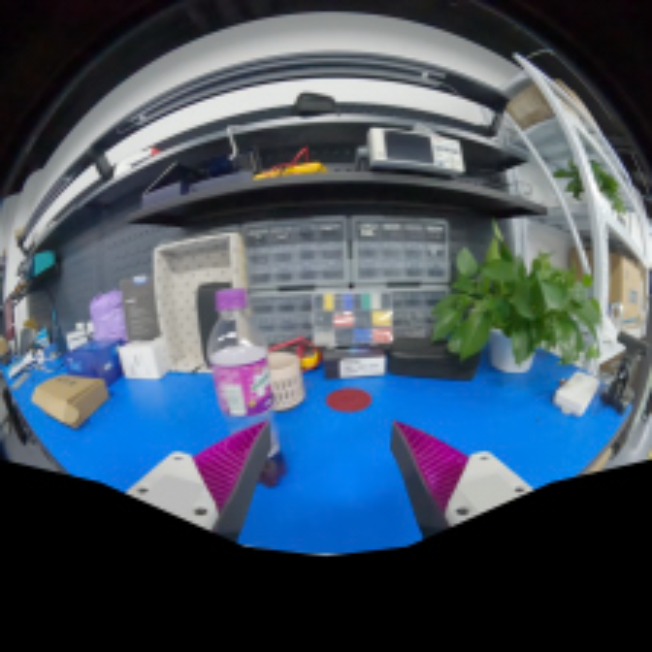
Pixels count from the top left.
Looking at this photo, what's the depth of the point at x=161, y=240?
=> Approximately 77.7 centimetres.
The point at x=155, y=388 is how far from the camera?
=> Looks like 51.3 centimetres.
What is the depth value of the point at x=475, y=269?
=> About 49.3 centimetres.
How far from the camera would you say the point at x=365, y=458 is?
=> The depth is 31.5 centimetres.
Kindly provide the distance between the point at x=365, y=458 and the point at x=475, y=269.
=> Around 45.5 centimetres.
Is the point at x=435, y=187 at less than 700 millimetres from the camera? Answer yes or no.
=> yes
